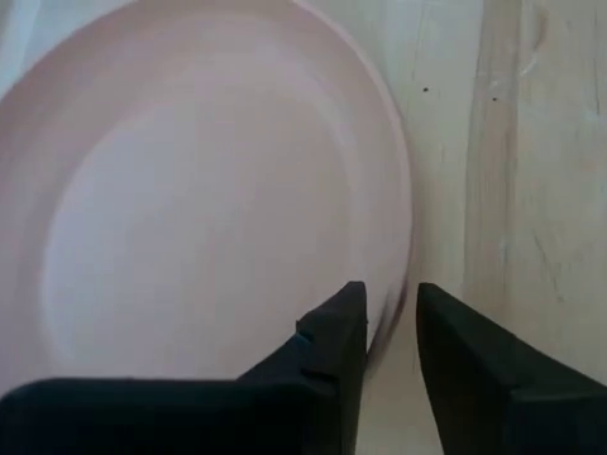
In this image, the spot at pixel 118,180 is behind the spot at pixel 347,249 by roughly 2 inches.
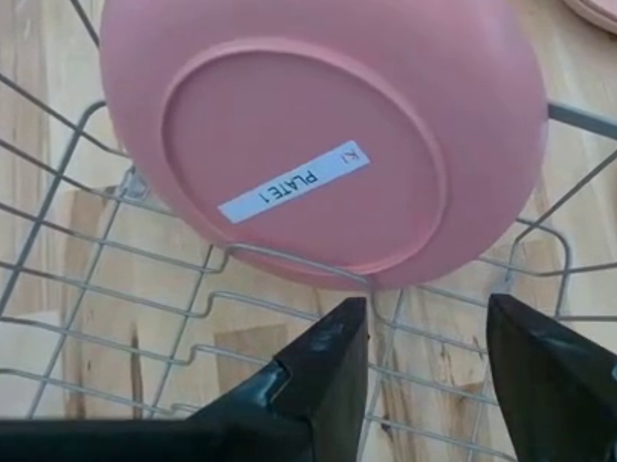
In this image, the spot at pixel 431,246 is behind the spot at pixel 356,336 by roughly 5 inches.
